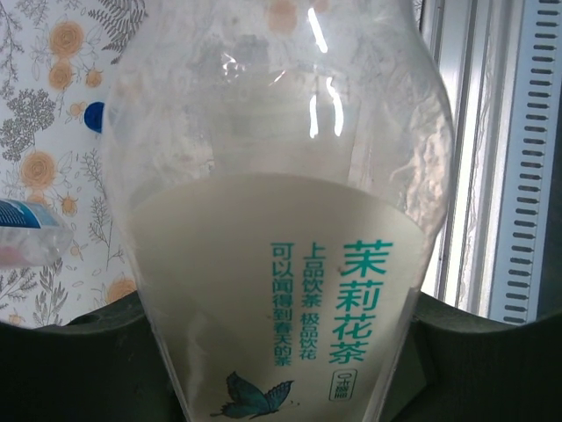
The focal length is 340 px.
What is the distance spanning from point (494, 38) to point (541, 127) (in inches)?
3.74

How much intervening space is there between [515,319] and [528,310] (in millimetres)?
13

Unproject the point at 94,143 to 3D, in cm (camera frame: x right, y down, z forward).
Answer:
(-19.6, -7.2, 36.5)

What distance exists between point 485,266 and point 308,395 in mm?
322

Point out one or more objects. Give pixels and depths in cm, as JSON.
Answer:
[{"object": "blue-label bottle", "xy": [22, 230], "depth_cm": 29.4}, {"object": "tall green-label bottle", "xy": [281, 263], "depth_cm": 4.4}, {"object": "blue cap", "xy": [95, 116], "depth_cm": 35.5}]

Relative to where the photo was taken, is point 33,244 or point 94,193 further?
point 94,193

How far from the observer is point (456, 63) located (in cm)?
32.8

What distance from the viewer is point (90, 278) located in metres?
0.358

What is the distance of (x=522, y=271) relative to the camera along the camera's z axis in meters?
0.313

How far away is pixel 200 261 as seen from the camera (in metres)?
0.046

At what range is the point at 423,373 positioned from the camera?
6.2 centimetres

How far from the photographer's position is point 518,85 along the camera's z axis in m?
0.320

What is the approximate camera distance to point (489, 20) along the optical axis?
32.6cm

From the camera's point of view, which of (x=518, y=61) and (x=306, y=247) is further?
(x=518, y=61)

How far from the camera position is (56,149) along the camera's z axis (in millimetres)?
369

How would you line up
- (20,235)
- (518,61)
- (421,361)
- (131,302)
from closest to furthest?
1. (421,361)
2. (131,302)
3. (20,235)
4. (518,61)

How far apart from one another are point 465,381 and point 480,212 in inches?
12.21

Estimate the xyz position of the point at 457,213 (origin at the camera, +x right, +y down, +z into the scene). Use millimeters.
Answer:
(168, 1, 321)
